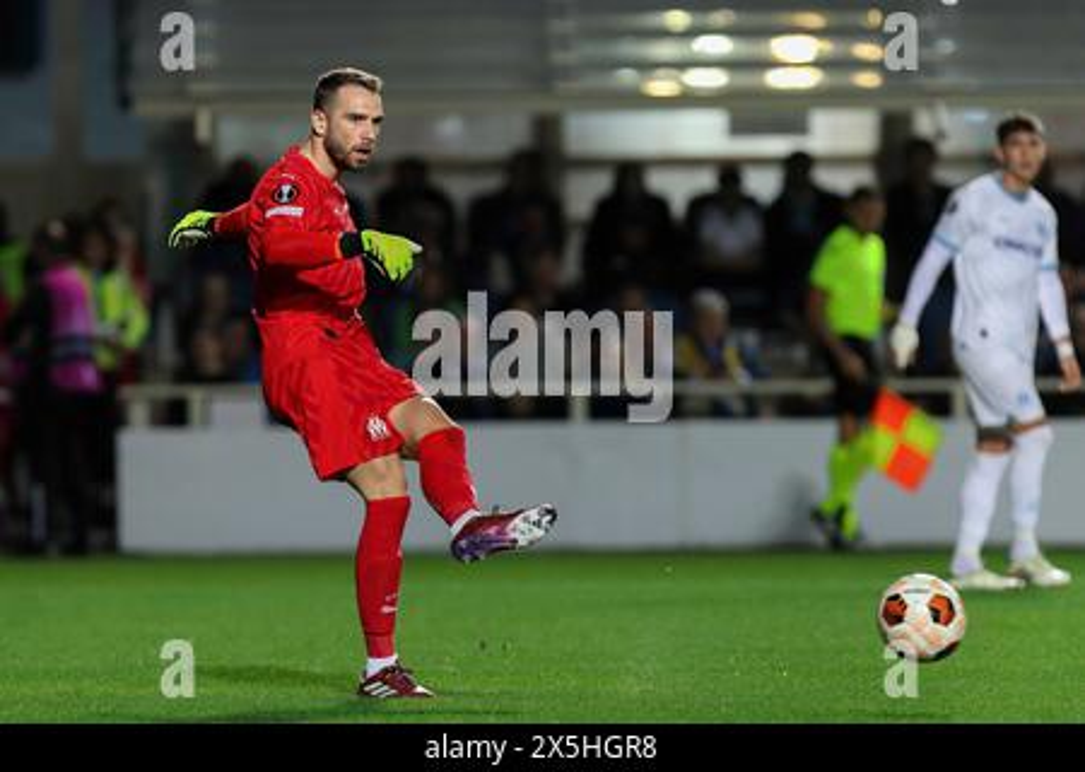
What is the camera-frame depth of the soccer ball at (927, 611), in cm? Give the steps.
Opposite edges: (876, 616), (967, 616)
Actual size parallel to the image plane ≈ 29.7 cm
Size in pixels = 967 - 876 = 91 px
Focal length ≈ 3060 px
Distance = focal length * actual size / size in pixels = 3060 * 29.7 / 91 = 998.7 cm
